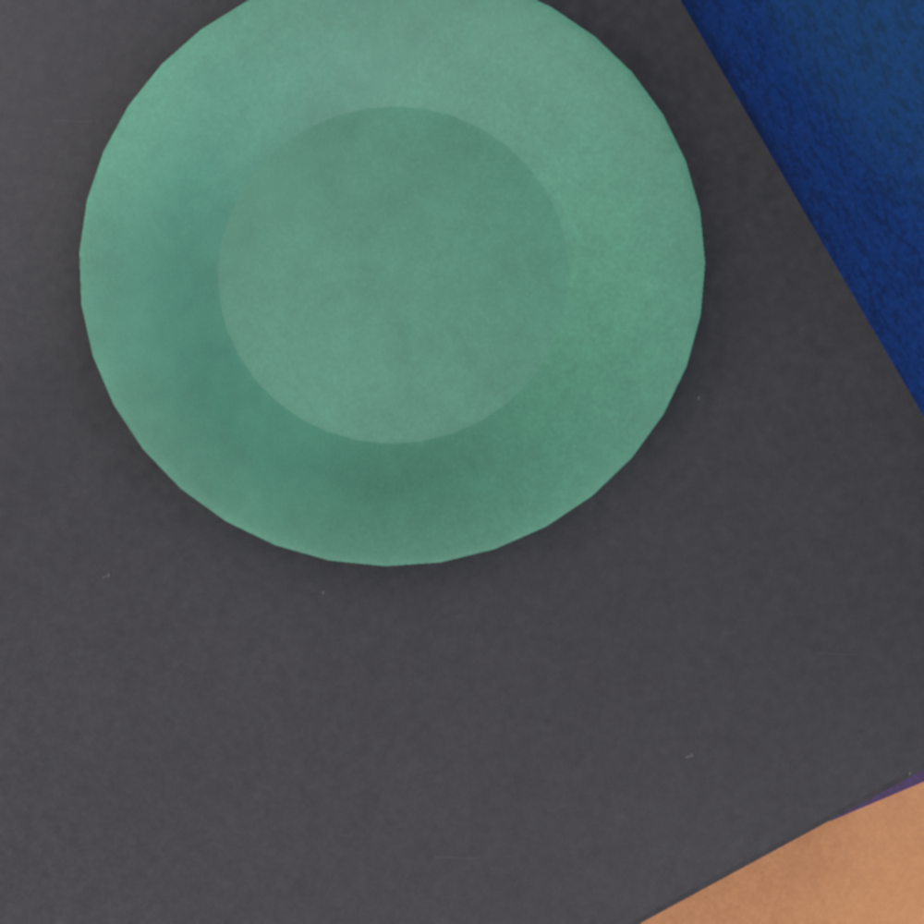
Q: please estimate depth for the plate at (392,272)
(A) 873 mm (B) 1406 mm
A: A
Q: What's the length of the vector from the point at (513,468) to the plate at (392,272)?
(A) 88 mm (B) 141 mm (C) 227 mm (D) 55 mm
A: A
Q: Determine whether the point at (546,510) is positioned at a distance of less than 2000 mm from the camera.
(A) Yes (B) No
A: A
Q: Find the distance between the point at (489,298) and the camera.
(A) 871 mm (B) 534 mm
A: A
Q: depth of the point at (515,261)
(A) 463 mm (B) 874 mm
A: B
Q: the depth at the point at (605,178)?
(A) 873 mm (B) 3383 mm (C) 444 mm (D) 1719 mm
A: A
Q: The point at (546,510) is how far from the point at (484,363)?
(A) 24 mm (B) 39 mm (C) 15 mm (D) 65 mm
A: D
